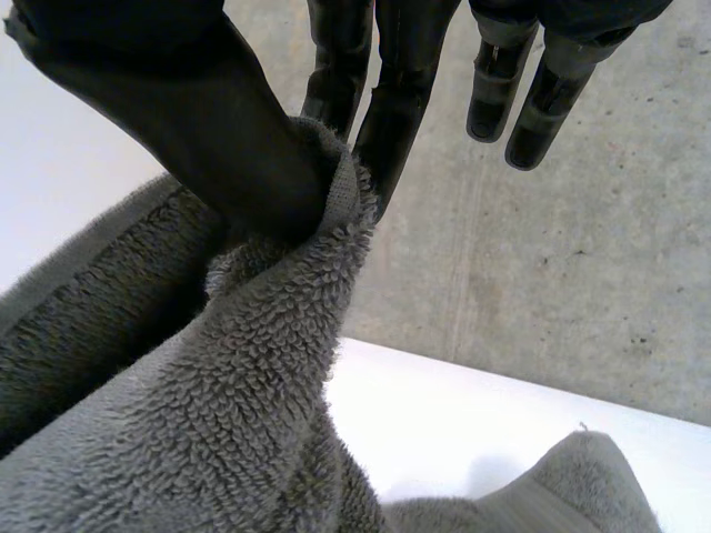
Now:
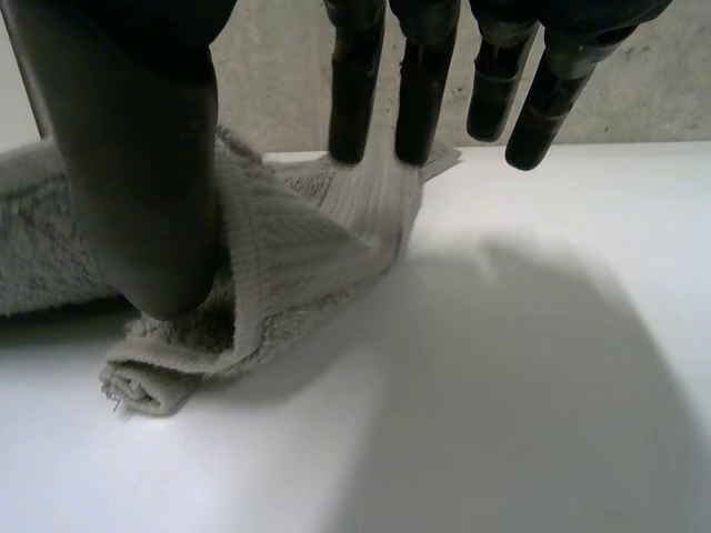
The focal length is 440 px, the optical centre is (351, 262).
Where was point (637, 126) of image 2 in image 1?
out of view
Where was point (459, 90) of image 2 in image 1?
[641, 341]
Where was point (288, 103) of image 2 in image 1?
[423, 302]
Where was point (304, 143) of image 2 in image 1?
[432, 348]
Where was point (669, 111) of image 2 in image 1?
out of view
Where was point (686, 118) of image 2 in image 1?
out of view
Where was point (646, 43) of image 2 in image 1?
out of view
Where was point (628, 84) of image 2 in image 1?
out of view
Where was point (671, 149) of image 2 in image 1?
out of view
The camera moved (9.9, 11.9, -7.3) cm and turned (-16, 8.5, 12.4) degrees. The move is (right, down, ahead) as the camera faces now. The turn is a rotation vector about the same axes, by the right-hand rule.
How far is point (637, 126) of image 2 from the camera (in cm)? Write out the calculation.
Match in image 1: out of view, so can't triangulate
Depth ≈ 55.4 cm
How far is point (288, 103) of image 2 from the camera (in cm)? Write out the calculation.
Match in image 1: (423, 302)
Lens distortion: small
Without the rotation = (423, 302) rotated by (16, -8.5, -12.4) degrees = (351, 170)
Parallax in y = 170 - 103 = 67 px
Pixels from centre = 170 - 262 = -92 px
Depth = (focal length · move down - pixels from centre · move ahead) / parallax = (440 · 11.9 - (-92) · (-7.3)) / 67 = (5236 - 671.6) / 67 = 4564.4 / 67 = 68.1 cm
